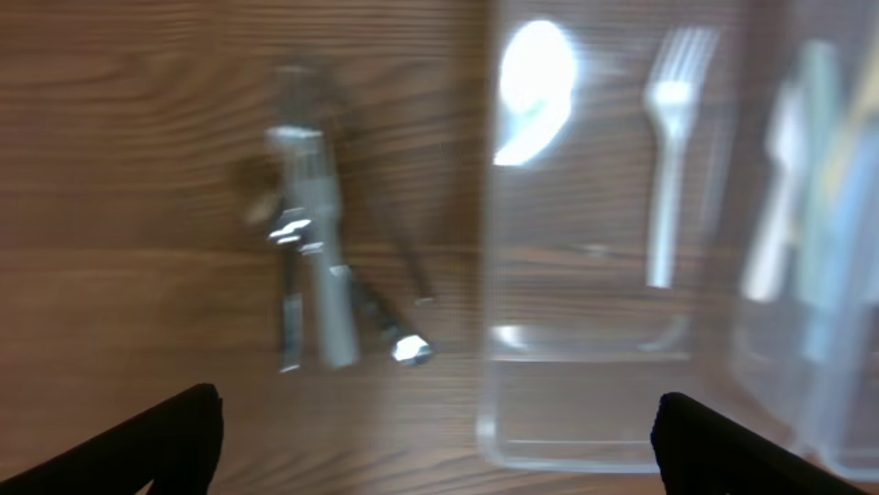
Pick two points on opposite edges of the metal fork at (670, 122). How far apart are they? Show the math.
Real size ≈ 14.2 cm
Edges: (648, 242), (688, 27)
Size in pixels = √((688 − 648)² + (242 − 27)²) = 219 px
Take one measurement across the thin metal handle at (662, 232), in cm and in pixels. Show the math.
Real size ≈ 10.2 cm
Edges: (658, 286), (670, 143)
Size in pixels = √((670 − 658)² + (286 − 143)²) = 144 px
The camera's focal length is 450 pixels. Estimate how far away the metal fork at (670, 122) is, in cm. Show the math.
Depth = focal length × real size / size in pixels = 450 × 14.2 / 219 = 29.2 cm
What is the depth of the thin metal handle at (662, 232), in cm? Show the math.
Depth = focal length × real size / size in pixels = 450 × 10.2 / 144 = 31.9 cm
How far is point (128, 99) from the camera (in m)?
0.277
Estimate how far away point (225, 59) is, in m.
0.275
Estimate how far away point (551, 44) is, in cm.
28.4
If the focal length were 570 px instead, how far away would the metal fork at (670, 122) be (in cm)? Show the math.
Depth = focal length × real size / size in pixels = 570 × 14.2 / 219 = 37.0 cm
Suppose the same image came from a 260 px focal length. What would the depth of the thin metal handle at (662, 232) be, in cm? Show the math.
Depth = focal length × real size / size in pixels = 260 × 10.2 / 144 = 18.4 cm
